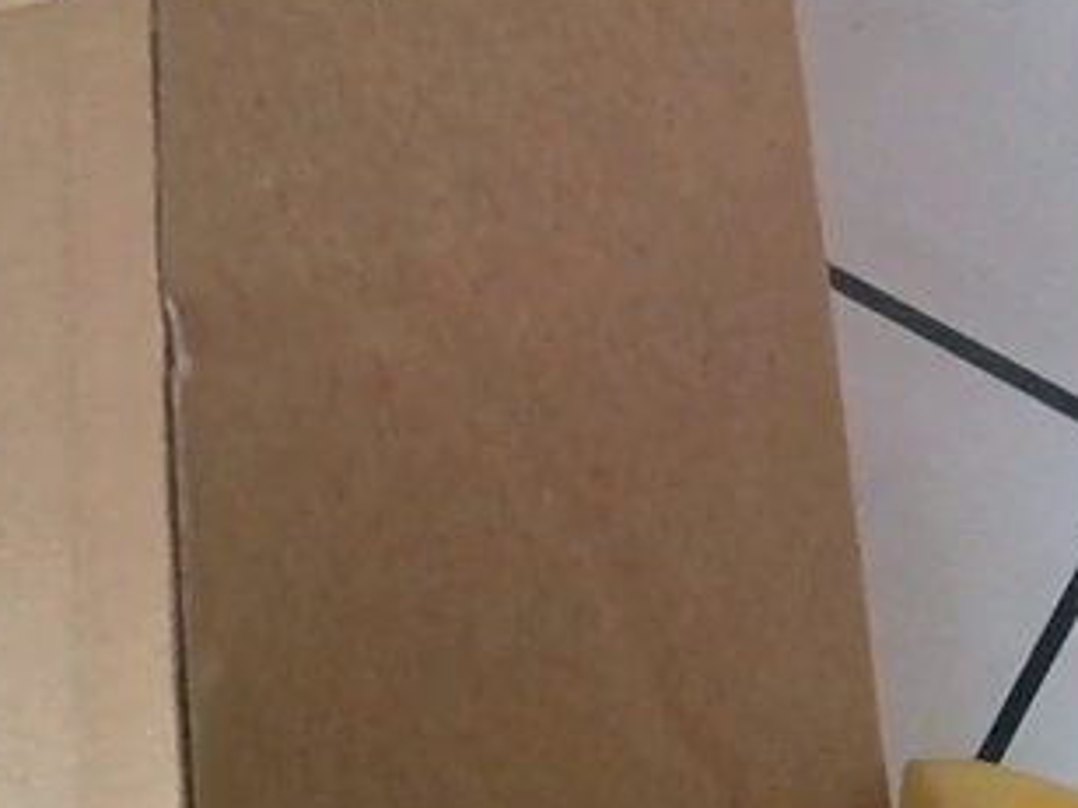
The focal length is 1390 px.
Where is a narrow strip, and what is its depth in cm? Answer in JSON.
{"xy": [502, 351], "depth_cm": 7.9}
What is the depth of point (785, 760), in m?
0.081
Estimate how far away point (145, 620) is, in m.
0.245
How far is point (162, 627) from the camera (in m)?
0.245
